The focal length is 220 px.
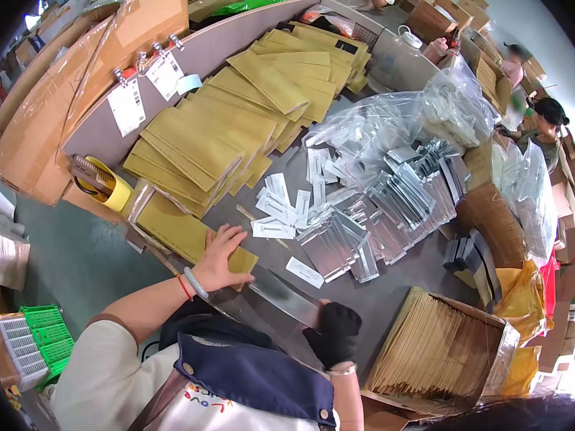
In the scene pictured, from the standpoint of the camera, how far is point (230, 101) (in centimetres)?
47.8

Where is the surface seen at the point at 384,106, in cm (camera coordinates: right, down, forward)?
(28.2, -32.3, 54.9)

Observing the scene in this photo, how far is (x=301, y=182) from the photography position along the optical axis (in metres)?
0.519

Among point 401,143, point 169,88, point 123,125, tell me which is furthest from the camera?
point 401,143

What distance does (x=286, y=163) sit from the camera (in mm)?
525

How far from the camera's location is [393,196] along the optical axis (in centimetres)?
45.6

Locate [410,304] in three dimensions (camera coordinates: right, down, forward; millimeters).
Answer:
(301, 217, 448)

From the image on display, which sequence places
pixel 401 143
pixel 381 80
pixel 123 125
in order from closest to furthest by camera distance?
1. pixel 123 125
2. pixel 401 143
3. pixel 381 80

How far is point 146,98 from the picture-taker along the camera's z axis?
0.382 m

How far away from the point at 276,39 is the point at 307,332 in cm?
75.0

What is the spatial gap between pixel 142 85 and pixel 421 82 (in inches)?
37.93

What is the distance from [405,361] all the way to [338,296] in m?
0.261

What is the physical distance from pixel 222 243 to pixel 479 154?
78.2cm

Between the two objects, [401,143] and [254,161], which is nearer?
[254,161]

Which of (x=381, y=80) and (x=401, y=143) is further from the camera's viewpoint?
(x=381, y=80)

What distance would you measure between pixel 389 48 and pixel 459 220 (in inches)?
24.22

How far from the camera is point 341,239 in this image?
0.477 m

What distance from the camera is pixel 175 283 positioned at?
324 millimetres

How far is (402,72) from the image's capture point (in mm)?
594

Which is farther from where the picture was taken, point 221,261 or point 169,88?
point 169,88

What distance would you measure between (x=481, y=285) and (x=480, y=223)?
0.203 meters

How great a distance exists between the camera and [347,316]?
0.370 meters

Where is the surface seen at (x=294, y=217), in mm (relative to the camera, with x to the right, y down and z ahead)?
(16, 3, 490)
